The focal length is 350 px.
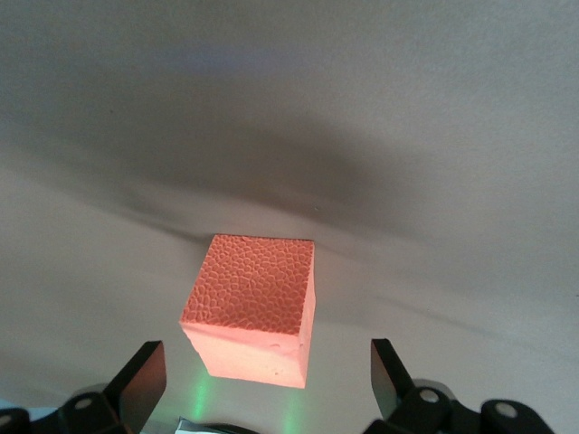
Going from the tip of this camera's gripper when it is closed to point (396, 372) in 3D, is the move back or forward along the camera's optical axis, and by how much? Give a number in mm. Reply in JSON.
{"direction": "back", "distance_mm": 45}

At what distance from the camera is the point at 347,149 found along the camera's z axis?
0.491 feet

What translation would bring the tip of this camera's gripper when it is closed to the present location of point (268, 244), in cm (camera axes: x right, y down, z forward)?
(-0.2, -4.5, 3.1)

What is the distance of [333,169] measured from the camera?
0.16m

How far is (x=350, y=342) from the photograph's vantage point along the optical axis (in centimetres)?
26.1

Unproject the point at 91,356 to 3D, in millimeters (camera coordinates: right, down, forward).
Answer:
(-228, 158, 396)

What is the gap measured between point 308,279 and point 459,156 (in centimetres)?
9.0

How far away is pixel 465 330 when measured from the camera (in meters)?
0.22

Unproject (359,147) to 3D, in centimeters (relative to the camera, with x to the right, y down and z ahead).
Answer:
(2.9, -3.0, 14.8)

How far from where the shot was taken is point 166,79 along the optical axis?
14.3cm

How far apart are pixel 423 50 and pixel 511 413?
0.11 metres

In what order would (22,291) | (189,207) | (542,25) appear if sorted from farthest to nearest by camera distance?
(22,291), (189,207), (542,25)

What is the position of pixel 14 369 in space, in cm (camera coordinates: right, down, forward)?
(-39.4, 21.5, 49.5)

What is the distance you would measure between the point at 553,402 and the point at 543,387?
1.03 inches

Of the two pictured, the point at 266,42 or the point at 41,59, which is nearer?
the point at 266,42

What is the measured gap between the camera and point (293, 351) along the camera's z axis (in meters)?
0.16

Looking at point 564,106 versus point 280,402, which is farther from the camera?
point 280,402

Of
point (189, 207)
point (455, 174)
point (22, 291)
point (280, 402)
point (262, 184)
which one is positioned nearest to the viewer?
point (455, 174)

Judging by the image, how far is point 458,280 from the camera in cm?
19.2

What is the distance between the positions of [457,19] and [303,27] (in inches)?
1.95

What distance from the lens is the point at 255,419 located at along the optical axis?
1.440 feet

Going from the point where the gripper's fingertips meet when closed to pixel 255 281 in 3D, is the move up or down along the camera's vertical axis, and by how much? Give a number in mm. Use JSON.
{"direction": "up", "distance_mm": 28}

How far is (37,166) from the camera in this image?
7.68 inches

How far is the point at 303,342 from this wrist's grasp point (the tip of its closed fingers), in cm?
2.1

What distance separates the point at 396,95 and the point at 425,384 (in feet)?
0.79

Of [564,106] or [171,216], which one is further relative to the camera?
[171,216]
